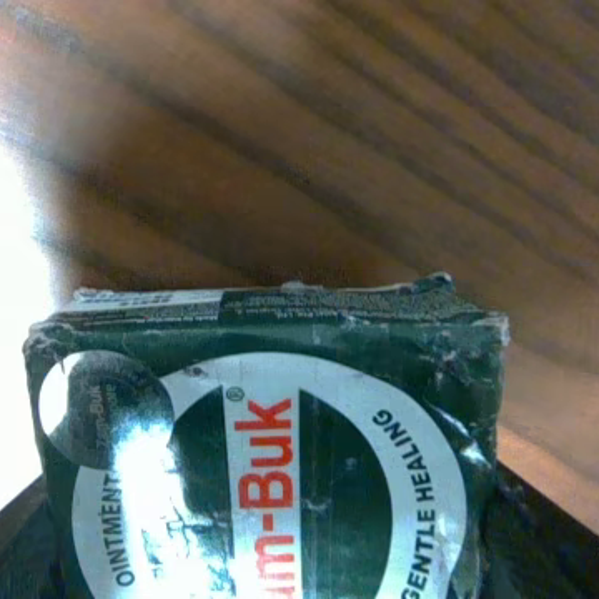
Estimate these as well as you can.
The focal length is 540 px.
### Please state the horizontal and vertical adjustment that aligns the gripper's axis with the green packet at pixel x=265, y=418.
Right: 0.1in, up: 1.3in.

